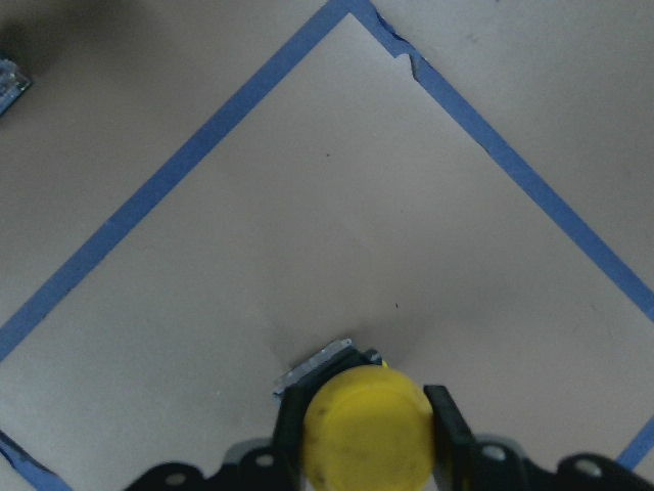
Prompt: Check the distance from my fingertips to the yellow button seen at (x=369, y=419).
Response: Estimated at 3.0 cm.

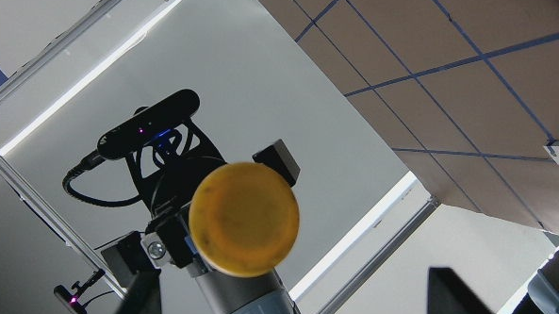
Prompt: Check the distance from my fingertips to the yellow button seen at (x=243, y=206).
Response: Estimated at 3.4 cm.

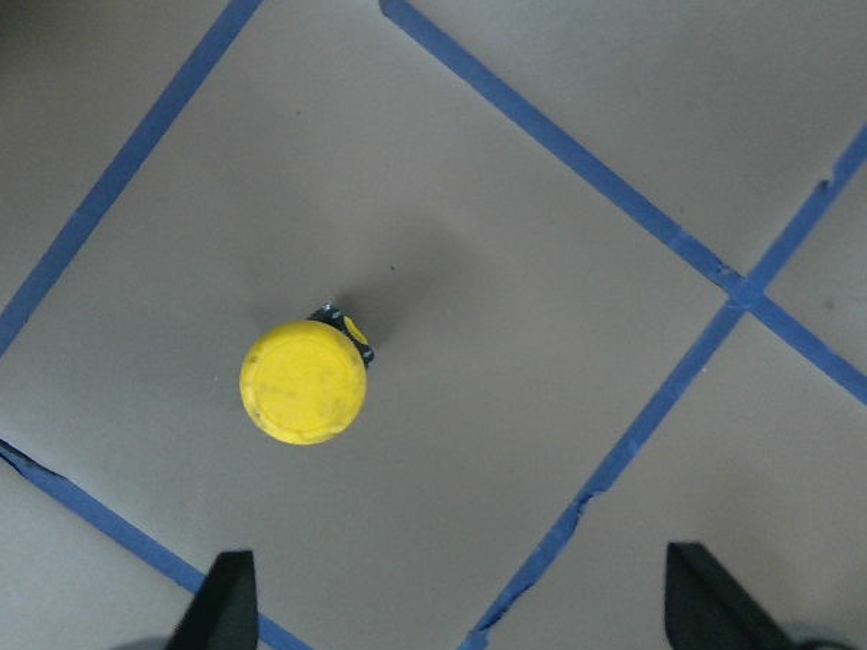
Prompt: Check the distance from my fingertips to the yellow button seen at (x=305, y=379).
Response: Estimated at 7.4 cm.

